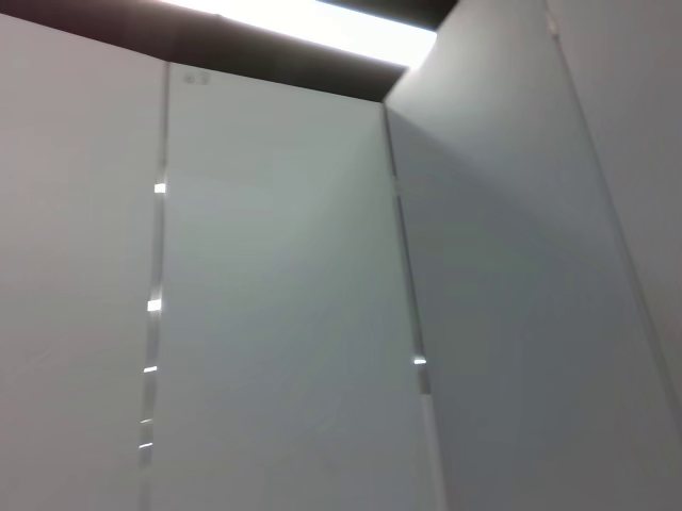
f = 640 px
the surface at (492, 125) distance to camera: 907 mm.
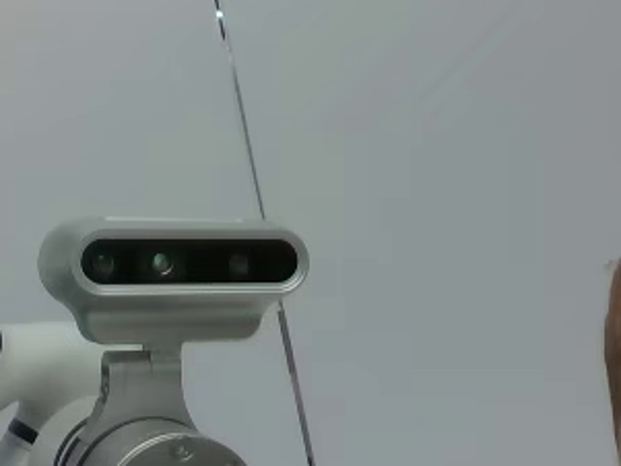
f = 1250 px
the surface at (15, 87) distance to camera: 823 mm.
